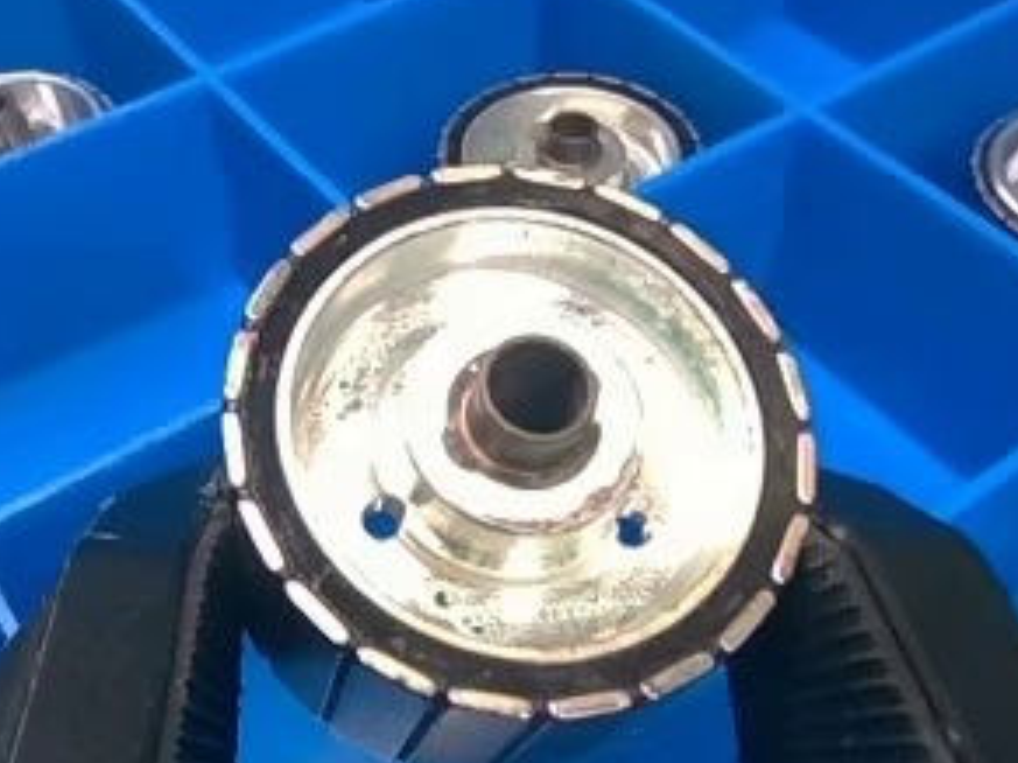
For the metal roller at (519, 439), is its width over 1.6 cm?
a: No
b: Yes
b
